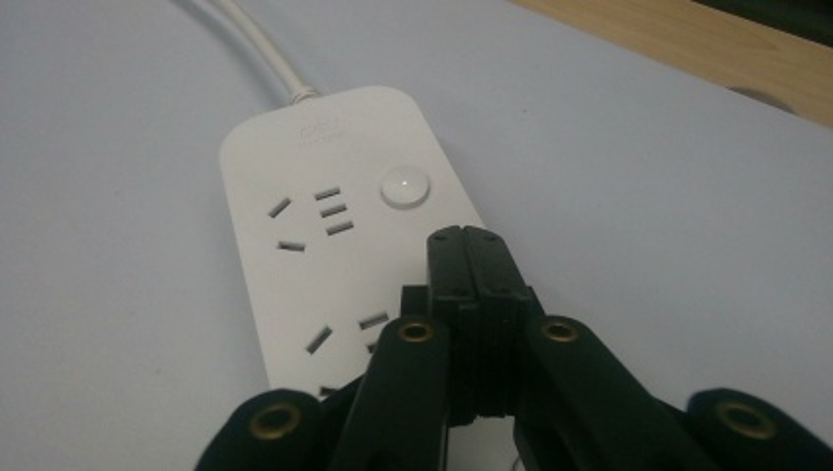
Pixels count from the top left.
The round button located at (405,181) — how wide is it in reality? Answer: Approximately 0.014 meters.
